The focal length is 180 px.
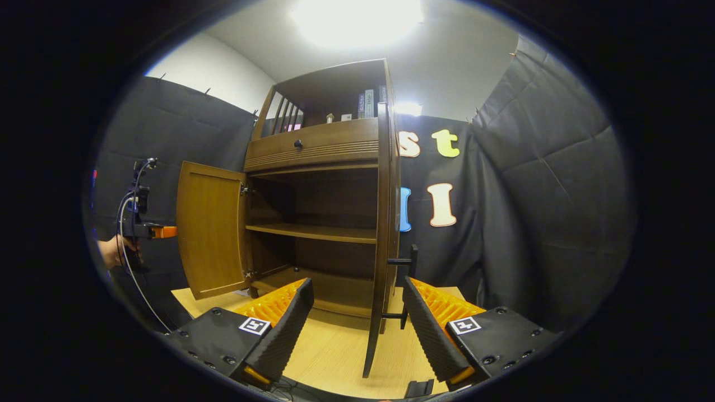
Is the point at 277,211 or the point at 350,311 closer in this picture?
the point at 350,311

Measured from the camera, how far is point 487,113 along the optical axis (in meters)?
0.821

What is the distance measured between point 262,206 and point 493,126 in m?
1.366

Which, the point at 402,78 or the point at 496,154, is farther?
the point at 402,78

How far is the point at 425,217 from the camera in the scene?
102.6 centimetres

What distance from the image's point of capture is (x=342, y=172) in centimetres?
56.9

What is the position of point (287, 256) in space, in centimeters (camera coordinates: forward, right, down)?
(85.2, -37.1, 33.0)

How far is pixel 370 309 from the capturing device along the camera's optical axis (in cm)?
47.7

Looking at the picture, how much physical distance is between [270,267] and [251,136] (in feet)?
3.967

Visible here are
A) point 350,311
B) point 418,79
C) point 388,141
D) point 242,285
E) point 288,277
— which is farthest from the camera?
point 418,79

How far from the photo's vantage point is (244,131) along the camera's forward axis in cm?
118.6

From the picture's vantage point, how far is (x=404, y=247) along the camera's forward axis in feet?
3.364

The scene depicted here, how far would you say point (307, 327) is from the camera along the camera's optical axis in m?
0.449

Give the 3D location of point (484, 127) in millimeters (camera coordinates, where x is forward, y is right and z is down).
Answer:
(882, 845, -565)

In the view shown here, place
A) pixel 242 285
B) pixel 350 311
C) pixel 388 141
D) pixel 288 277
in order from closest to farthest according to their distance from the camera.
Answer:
pixel 388 141, pixel 350 311, pixel 242 285, pixel 288 277

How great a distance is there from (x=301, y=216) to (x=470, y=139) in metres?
1.299

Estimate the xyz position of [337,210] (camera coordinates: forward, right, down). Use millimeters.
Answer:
(852, -98, 50)

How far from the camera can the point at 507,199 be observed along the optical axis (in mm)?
691

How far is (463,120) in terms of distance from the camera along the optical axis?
1338 mm

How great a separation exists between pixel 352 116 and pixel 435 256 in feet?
3.333

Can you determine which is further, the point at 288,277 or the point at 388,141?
the point at 288,277

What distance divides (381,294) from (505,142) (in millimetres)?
1048

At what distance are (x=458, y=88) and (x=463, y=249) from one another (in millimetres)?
2056
